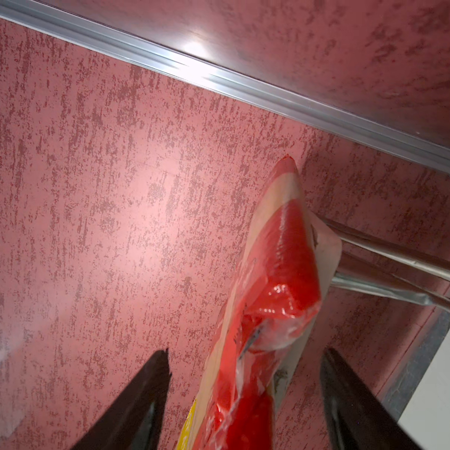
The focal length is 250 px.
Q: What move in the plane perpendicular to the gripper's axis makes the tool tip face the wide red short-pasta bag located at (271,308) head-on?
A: right: 1.3 cm, up: 1.3 cm
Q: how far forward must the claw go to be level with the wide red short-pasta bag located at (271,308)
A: 1.2 cm
